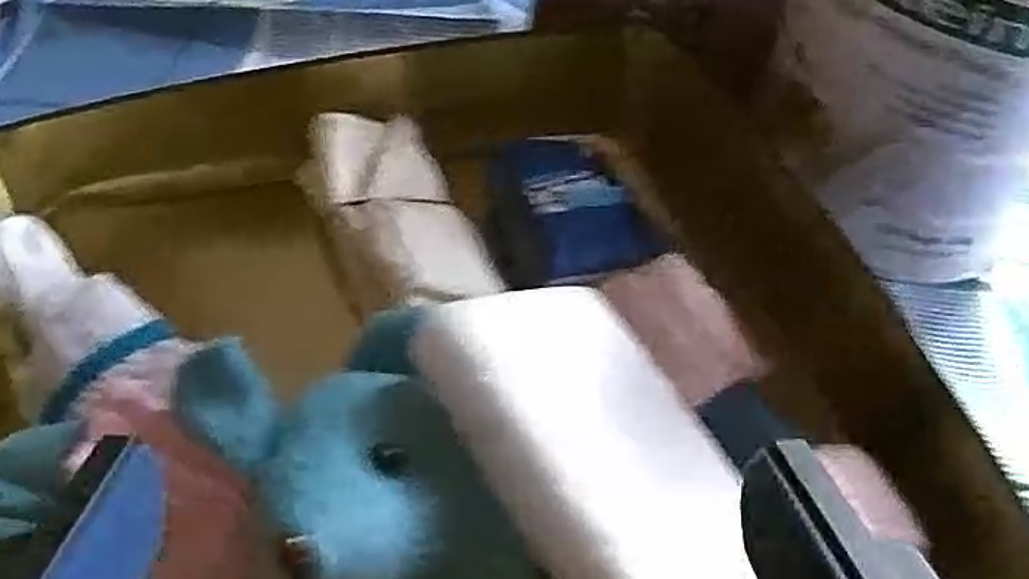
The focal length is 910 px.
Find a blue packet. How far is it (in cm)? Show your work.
Location: (570, 204)
Edges: (485, 218), (636, 203)
Apparent span = sqrt((636 - 485)^2 + (218 - 203)^2) = 152 px
True span ≈ 5.2 cm
Depth = focal length * true span / apparent span = 910 * 5.2 / 152 = 31.1 cm
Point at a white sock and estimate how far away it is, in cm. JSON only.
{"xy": [61, 293], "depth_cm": 25.0}
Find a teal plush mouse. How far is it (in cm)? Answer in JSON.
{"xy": [356, 499], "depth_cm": 17.4}
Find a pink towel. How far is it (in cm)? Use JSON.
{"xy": [696, 337], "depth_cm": 24.3}
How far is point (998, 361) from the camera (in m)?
0.286
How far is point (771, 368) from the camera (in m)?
0.278
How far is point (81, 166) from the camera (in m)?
0.337
